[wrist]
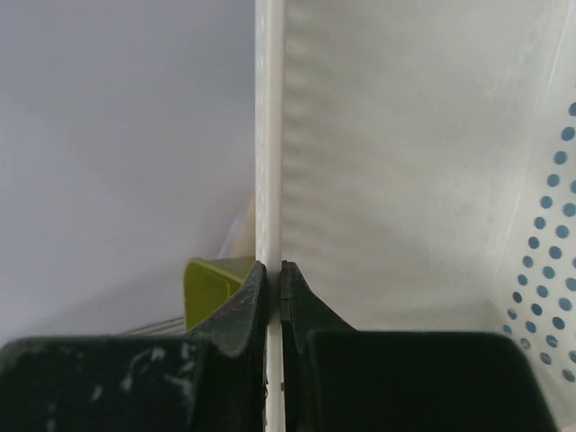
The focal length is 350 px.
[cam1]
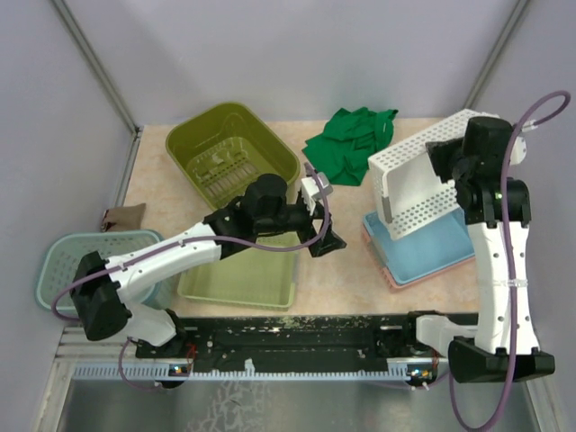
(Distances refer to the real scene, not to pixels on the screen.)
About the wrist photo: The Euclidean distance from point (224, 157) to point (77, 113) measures 0.276 meters.
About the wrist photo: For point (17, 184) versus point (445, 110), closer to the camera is point (445, 110).
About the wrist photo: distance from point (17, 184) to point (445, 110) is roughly 0.612 meters
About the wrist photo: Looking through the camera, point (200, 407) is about 0.030 meters away.
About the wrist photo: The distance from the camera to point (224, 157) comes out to 0.718 meters.
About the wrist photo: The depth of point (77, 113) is 0.511 meters.
